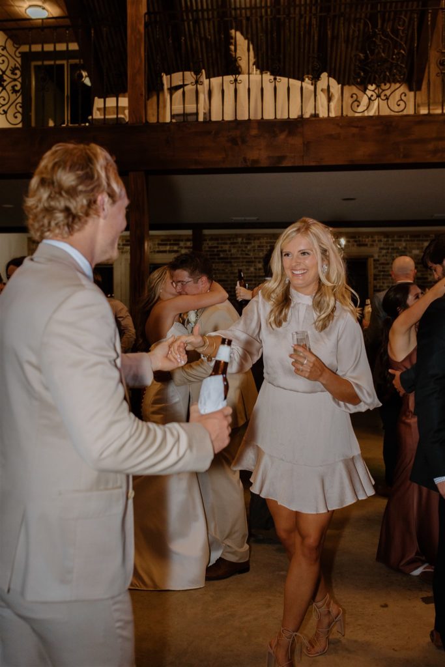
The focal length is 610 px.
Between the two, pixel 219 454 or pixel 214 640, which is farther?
pixel 219 454

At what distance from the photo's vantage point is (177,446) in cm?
127

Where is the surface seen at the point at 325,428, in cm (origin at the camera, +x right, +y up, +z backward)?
(39, -36, -233)

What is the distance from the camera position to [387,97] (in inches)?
263

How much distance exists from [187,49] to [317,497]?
847cm

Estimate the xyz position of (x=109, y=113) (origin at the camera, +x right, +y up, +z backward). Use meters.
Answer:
(-1.45, 2.84, -7.84)

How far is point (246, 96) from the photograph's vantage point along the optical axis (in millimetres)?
7012

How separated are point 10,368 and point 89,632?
0.58 meters

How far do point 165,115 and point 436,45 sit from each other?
4.84 m

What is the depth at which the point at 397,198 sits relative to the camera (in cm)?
871

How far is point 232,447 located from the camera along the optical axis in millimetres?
3580

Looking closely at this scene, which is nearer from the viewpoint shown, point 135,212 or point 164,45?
point 135,212

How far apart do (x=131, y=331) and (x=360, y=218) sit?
21.9ft

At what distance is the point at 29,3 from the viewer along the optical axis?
979 cm

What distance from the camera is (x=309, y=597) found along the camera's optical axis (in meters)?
2.33

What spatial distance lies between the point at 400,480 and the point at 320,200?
6.03m

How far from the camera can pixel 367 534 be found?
13.3 feet

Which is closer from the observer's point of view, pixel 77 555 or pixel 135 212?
pixel 77 555

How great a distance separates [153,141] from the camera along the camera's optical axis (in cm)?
649

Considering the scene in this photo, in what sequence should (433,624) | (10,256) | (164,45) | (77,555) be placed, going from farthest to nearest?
(10,256), (164,45), (433,624), (77,555)

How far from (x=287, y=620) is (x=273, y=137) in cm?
517

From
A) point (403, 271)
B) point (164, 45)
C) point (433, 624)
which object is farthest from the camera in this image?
point (164, 45)

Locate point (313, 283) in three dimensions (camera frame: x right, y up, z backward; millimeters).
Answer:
(362, 199, -2434)
